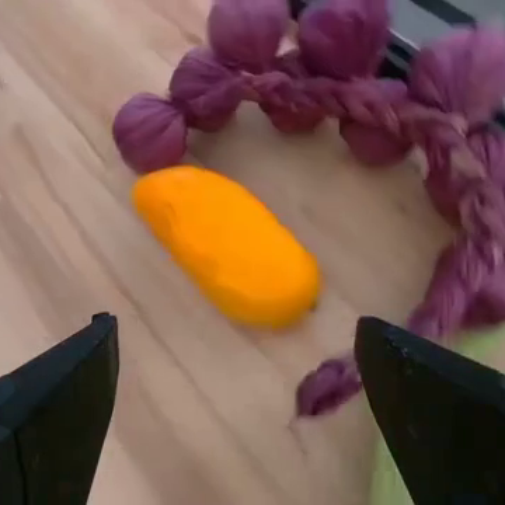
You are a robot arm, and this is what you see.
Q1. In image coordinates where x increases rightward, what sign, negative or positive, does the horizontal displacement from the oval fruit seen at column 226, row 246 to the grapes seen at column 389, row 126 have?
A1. positive

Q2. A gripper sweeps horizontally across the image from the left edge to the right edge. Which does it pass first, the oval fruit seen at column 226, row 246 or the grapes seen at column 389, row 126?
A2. the oval fruit

